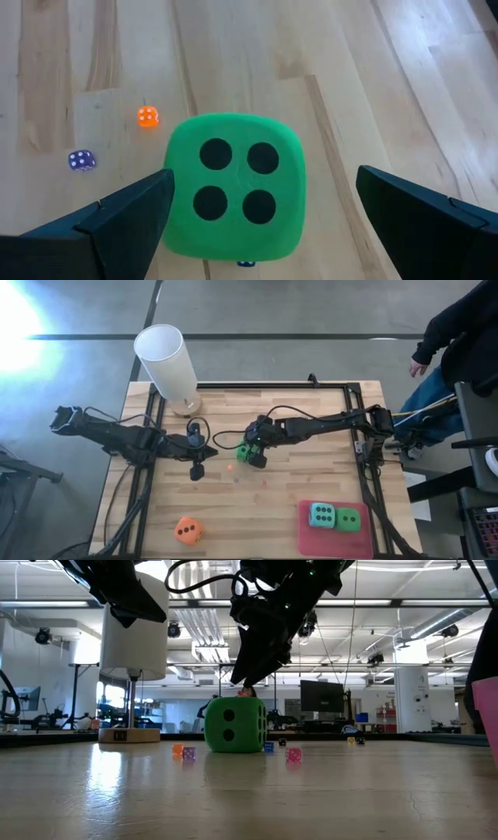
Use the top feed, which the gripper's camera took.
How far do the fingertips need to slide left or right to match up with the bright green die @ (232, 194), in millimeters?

19 millimeters to the left

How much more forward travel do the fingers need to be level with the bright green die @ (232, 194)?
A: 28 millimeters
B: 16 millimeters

B: 16 millimeters

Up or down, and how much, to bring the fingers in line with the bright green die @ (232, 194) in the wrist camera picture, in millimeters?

17 millimeters down

